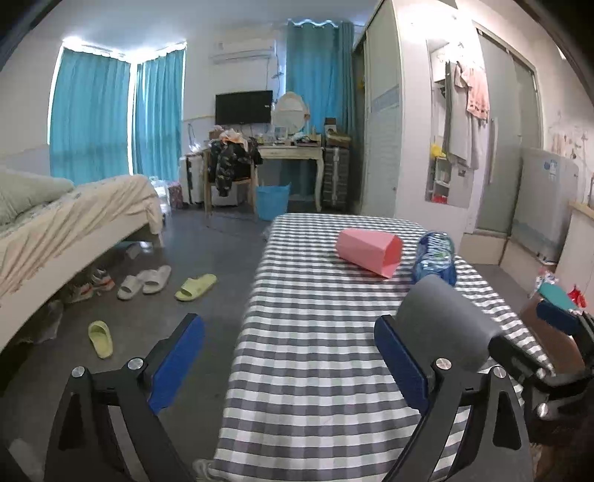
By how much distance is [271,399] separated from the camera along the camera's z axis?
158 mm

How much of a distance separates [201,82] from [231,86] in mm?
477

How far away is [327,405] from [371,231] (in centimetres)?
25.4

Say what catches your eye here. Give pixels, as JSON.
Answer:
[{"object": "bed", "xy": [67, 223]}]

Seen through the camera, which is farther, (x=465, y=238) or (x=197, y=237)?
(x=197, y=237)

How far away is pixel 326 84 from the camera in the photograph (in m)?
2.208

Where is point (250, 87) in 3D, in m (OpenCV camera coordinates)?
(-0.479, -2.094, 2.289)

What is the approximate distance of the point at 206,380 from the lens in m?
0.682

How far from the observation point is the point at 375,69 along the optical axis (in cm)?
136.5

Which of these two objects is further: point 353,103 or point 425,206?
point 353,103

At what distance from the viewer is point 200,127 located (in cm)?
256.5

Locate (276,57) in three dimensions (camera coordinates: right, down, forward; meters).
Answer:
(-0.148, -2.485, 2.089)

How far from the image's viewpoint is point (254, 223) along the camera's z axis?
2084 mm

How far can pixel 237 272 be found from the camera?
1.323 metres

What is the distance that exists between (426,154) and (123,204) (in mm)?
1871

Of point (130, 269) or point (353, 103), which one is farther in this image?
point (353, 103)

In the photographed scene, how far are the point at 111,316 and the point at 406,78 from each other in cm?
209.7

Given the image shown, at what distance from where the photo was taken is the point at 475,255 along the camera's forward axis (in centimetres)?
137.5
